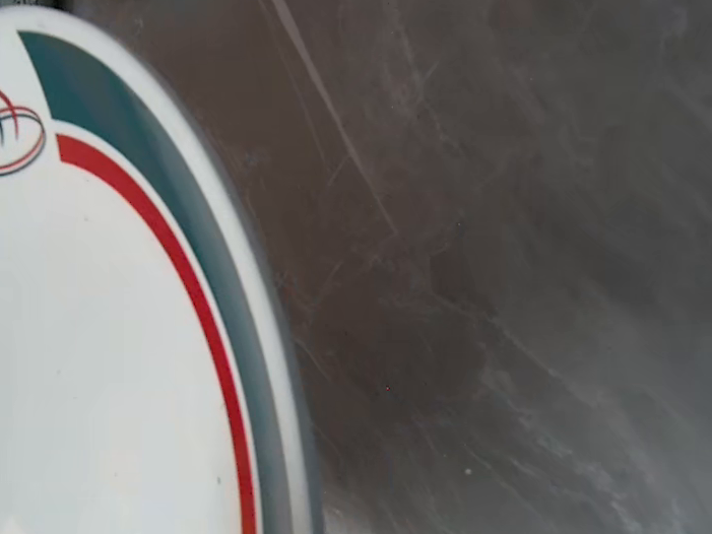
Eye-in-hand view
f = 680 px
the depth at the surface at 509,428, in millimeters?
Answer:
~168 millimeters
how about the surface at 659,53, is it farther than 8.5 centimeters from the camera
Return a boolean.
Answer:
True
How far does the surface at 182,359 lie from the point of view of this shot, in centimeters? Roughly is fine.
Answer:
~12 centimeters
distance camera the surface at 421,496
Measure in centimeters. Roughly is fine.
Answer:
~19 centimeters
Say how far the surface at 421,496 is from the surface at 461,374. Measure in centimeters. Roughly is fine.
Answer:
~3 centimeters
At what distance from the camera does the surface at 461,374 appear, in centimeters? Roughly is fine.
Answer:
~18 centimeters
